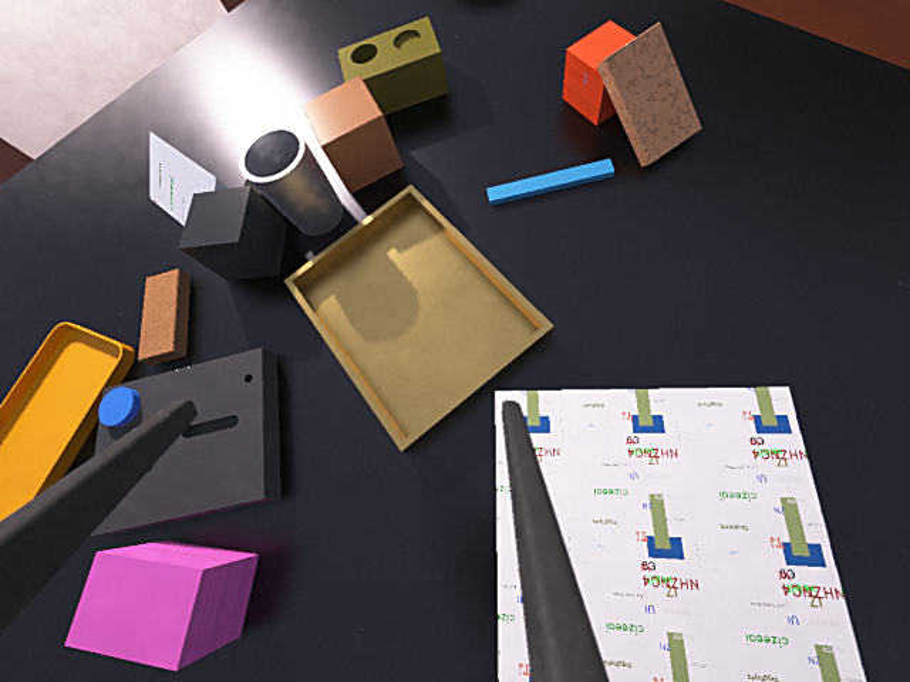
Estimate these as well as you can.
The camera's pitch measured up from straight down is 22 deg.
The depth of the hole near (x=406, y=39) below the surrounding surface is 0.4 centimeters.
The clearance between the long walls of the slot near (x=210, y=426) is 0.8 centimeters.
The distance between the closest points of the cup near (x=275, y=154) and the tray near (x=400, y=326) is 2.7 centimeters.
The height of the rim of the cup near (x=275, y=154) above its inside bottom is 6.2 centimeters.
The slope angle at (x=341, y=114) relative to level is 0 deg.
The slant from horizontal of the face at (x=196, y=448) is 0 deg.
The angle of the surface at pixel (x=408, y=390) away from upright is 90 deg.
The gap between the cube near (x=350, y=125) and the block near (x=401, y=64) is 1.6 centimeters.
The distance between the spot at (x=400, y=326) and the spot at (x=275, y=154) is 16.2 centimeters.
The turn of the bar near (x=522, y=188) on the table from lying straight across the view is 8 deg.
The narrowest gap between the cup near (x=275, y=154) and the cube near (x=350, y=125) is 0.7 centimeters.
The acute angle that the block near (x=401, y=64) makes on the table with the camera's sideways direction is 14 deg.
